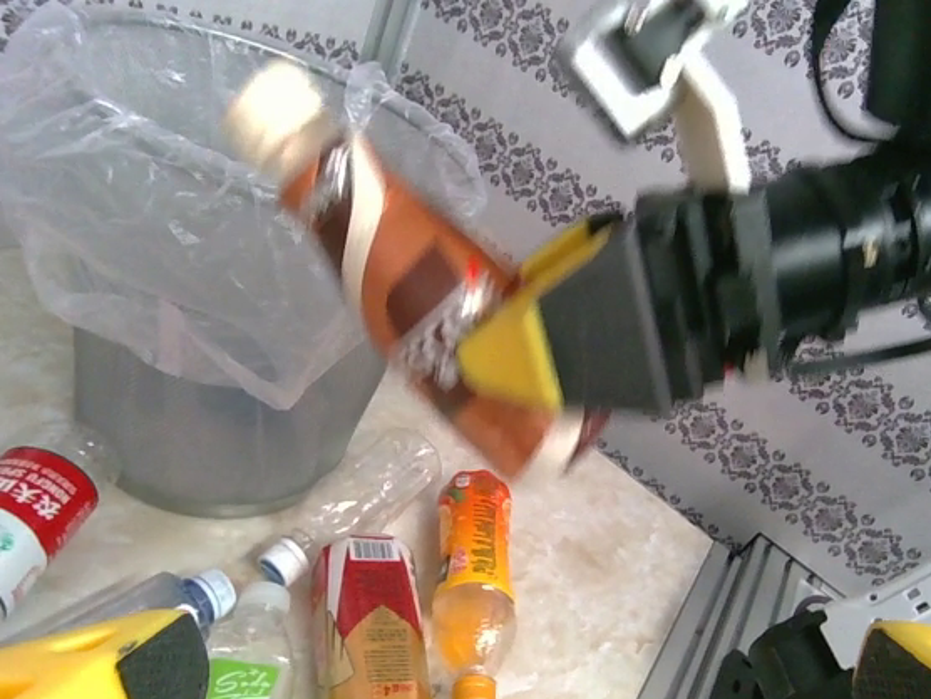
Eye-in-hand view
Prompt: With the gripper at the image centre, which of its sides is more likely to bump the red label at (x=46, y=490), left or right?
Response: Left

Prompt: Which half of the photo should I crop off to remove the red label at (x=46, y=490), left or right?
Response: Left

Prompt: Does the red label at (x=46, y=490) miss out on being the more distant of it and the bottle at (x=419, y=277) from the lens?
Response: No

Prompt: For the bottle at (x=419, y=277) and the red label at (x=46, y=490) to be equally far from the camera by moving only the bottle at (x=419, y=277), should the bottle at (x=419, y=277) go toward the camera or away from the camera?
Response: Away from the camera

